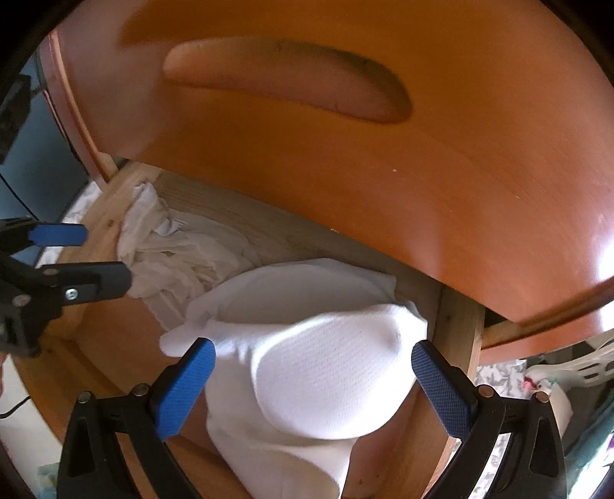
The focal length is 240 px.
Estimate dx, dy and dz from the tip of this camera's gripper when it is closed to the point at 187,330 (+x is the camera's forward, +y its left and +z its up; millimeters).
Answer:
(2, 79, -2)

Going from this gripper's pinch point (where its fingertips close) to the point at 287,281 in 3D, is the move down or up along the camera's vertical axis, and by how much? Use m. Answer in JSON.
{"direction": "up", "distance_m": 0.028}

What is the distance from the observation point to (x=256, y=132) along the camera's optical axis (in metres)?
0.078

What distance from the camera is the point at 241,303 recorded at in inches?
6.72

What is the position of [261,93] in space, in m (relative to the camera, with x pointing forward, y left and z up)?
(0.061, 0.016, 0.060)

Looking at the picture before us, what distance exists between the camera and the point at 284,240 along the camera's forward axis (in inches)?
8.73

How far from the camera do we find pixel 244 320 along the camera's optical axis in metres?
0.167

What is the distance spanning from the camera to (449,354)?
0.164 m

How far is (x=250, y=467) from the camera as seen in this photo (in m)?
0.108

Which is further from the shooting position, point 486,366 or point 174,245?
point 486,366

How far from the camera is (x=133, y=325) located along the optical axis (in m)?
0.166

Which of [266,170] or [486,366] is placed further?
[486,366]

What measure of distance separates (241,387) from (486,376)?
488mm

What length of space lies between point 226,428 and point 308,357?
8.3cm

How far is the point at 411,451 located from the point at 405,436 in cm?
2.2

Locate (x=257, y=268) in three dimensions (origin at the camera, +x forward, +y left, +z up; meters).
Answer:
(0.182, 0.042, 0.001)

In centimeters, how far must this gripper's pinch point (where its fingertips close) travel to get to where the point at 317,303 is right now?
5.0

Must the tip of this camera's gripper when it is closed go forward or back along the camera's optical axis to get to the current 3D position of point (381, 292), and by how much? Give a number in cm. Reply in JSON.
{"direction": "forward", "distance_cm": 6.3}

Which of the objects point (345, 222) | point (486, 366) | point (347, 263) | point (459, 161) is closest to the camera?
point (459, 161)

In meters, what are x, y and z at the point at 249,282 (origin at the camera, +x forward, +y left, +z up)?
(0.177, 0.047, -0.009)

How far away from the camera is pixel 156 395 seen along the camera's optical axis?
0.062 m

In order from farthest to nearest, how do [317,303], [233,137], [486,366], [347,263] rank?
[486,366] → [347,263] → [317,303] → [233,137]

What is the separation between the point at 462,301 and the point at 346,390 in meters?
0.140

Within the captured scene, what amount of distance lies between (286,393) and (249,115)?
0.127 metres

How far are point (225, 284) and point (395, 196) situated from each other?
0.143m

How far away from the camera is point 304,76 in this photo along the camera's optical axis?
0.052 m
